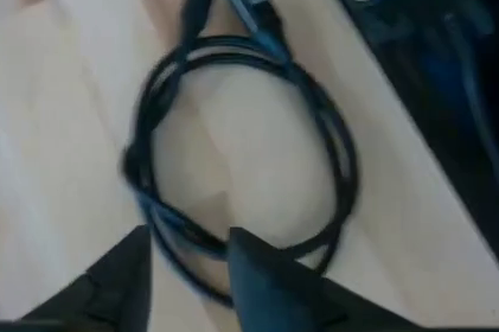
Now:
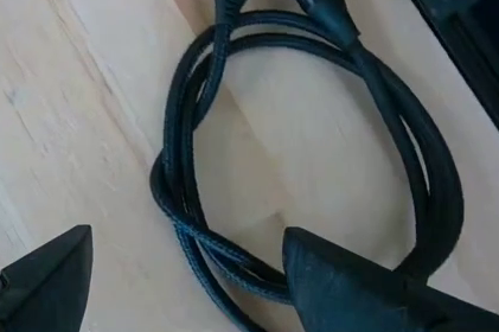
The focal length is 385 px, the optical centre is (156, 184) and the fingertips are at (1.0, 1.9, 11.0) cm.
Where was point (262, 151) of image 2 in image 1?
[213, 144]
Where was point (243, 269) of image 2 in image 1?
[187, 231]
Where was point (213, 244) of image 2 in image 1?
[167, 213]
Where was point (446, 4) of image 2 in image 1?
[382, 32]
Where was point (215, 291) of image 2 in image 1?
[165, 247]
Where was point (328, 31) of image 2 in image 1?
[270, 52]
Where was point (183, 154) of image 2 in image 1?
[147, 145]
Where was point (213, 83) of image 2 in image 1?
[172, 93]
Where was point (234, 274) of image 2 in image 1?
[180, 234]
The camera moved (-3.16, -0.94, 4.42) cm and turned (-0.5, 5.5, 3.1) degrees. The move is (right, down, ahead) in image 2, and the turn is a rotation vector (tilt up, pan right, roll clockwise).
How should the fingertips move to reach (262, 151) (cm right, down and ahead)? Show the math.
In image 1: (213, 144)
Lens distortion: small
With the camera's turn undone = (213, 144) rotated by (0.5, -5.5, -3.1) degrees = (173, 139)
Disparity in x = 173 - 262 = -89 px
Pixels from centre = 173 - 156 = 17 px
Depth = (focal length * move right - pixels from centre * move ahead) / disparity = (385 * (-3.16) - 17 * 4.42) / (-89) = (-1216.6 - 75.14) / (-89) = -1291.74 / (-89) = 14.5 cm
Right of the camera = (x - centre x) * depth / focal length = (262 - 156) * 14.5 / 385 = 4.0 cm
Down from the camera = (y - centre y) * depth / focal length = (151 - 184) * 14.5 / 385 = -1.2 cm
Offset = (right, down, depth) - fingertips = (4.0, -1.2, 14.5) - (1.0, 1.9, 11.0) = (3.0, -3.1, 3.5) cm
Between the fingers? no
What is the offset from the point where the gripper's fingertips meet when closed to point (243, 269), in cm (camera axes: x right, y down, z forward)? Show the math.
In image 1: (187, 231)
Lens distortion: small
With the camera's turn undone = (187, 231) rotated by (0.5, -5.5, -3.1) degrees = (152, 227)
Disparity in x = 152 - 243 = -91 px
Pixels from centre = 152 - 156 = -4 px
Depth = (focal length * move right - pixels from centre * move ahead) / disparity = (385 * (-3.16) - (-4) * 4.42) / (-91) = (-1216.6 - (-17.68)) / (-91) = -1198.92 / (-91) = 13.2 cm
Right of the camera = (x - centre x) * depth / focal length = (243 - 156) * 13.2 / 385 = 3.0 cm
Down from the camera = (y - centre y) * depth / focal length = (269 - 184) * 13.2 / 385 = 2.9 cm
Offset = (right, down, depth) - fingertips = (3.0, 2.9, 13.2) - (1.0, 1.9, 11.0) = (2.0, 1.0, 2.2) cm
Between the fingers? no
